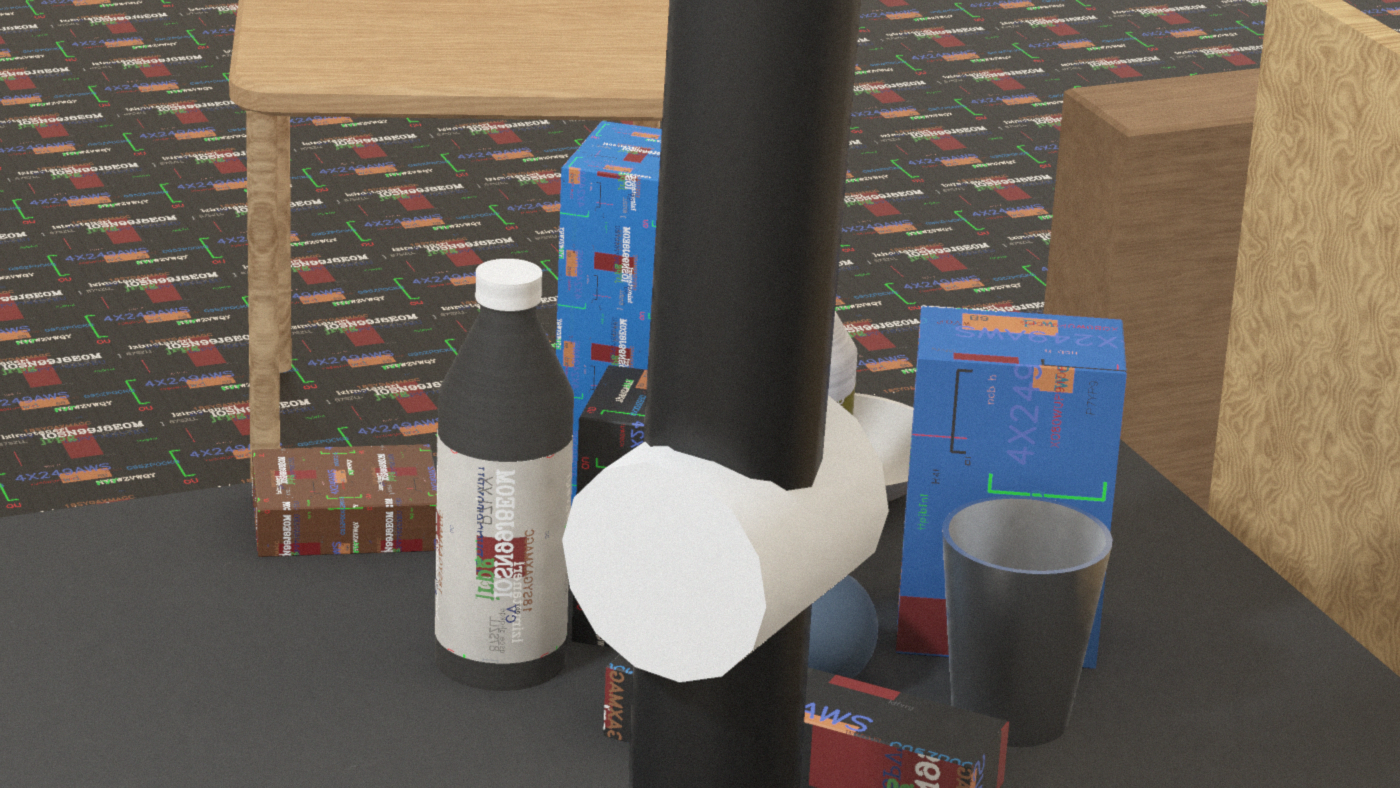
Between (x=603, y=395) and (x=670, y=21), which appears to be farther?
(x=603, y=395)

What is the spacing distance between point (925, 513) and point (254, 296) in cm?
165.7

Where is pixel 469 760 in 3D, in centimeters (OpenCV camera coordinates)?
(-10.5, 16.7, 159.2)

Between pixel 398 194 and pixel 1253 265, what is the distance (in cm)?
223.1

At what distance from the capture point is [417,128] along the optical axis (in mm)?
4354

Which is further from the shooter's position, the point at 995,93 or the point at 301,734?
the point at 995,93

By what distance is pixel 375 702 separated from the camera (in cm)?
163.6

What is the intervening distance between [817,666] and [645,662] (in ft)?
0.870

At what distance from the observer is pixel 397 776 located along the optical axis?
5.173ft

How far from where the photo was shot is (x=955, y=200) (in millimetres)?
4212

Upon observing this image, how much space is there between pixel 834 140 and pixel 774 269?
0.175 feet

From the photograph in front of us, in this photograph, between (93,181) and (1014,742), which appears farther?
(93,181)

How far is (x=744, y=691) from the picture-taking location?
1.393 m

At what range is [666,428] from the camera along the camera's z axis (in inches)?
53.40

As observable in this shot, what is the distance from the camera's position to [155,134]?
14.092 ft

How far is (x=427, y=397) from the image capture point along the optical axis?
3640 millimetres

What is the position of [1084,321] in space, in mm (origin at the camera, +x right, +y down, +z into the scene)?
(185, -35, 1680)
